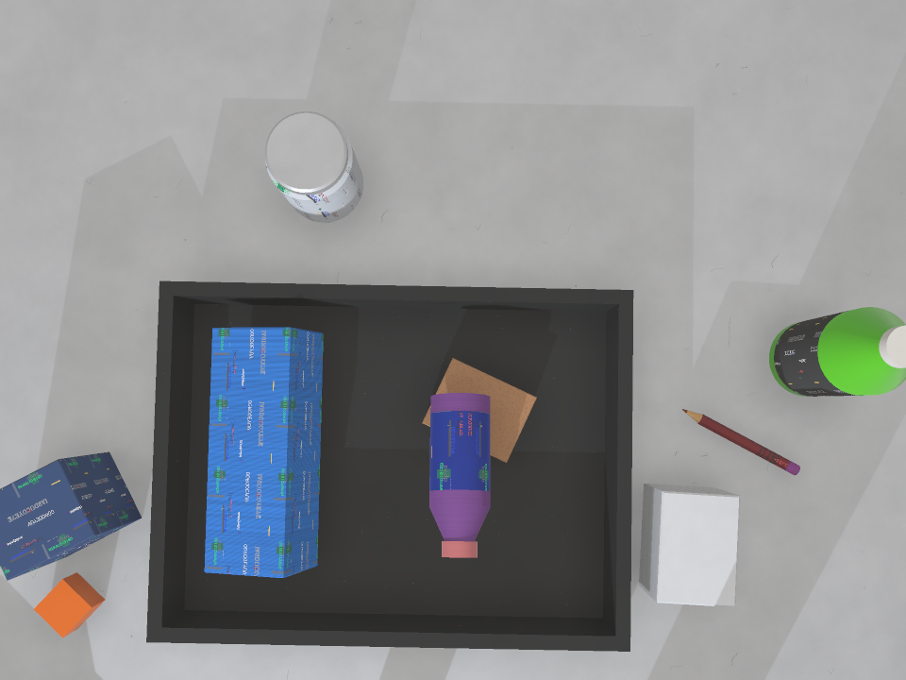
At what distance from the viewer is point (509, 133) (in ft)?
3.144

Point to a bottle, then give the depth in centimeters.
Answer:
(460, 468), 85.1 centimeters

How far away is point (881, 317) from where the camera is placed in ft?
2.562

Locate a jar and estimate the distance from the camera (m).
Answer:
(314, 166), 0.825 m

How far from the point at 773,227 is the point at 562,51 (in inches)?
9.99

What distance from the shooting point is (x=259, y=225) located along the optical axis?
3.126ft

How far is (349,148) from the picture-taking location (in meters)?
0.844

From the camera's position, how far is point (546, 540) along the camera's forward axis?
933 millimetres

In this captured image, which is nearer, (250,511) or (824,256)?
(250,511)

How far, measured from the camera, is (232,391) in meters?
0.870

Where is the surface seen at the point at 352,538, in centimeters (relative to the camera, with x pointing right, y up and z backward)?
(-9.0, -17.9, -93.3)

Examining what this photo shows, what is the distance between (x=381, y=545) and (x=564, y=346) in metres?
0.244

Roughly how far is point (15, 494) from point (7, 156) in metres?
0.331

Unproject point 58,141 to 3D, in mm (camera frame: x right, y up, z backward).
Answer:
(-364, 184, -958)

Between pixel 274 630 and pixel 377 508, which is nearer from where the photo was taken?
pixel 274 630

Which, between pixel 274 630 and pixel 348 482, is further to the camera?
pixel 348 482

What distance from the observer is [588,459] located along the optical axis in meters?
0.937

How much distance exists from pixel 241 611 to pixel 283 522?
13.2 cm

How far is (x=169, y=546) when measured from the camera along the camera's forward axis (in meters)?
0.876
